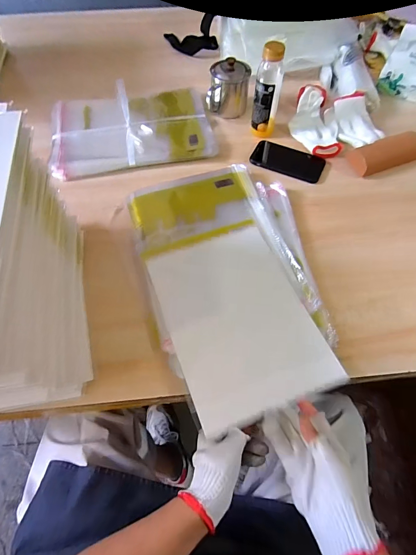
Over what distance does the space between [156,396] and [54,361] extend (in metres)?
0.156

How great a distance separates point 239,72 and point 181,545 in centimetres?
82.8

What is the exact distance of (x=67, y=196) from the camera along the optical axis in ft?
2.047

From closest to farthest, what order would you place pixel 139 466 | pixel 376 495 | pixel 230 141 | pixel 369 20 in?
pixel 139 466 < pixel 230 141 < pixel 369 20 < pixel 376 495

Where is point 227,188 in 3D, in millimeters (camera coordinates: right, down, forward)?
(38, -172, 637)

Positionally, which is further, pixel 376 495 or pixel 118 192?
pixel 376 495

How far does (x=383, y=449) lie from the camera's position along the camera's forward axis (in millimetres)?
1078

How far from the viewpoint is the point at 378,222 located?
1.986ft

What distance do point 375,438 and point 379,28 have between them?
121.8cm

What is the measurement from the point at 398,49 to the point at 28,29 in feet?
3.119

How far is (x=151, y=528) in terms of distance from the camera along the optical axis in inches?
14.18

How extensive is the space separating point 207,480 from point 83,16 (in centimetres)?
118.3

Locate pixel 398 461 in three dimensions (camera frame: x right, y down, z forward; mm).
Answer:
(598, 579, 1031)

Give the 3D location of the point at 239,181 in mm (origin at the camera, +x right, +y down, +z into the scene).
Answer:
(62, -187, 638)

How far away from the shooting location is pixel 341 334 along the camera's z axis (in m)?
0.511

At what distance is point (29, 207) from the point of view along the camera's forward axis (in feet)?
1.307

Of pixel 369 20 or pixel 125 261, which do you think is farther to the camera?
pixel 369 20

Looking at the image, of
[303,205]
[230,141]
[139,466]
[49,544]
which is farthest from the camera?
[230,141]

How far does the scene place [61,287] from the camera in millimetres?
458

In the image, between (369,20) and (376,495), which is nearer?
(369,20)

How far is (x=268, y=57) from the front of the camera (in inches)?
23.63

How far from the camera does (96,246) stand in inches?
22.55

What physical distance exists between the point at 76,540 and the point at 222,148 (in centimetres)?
71.5
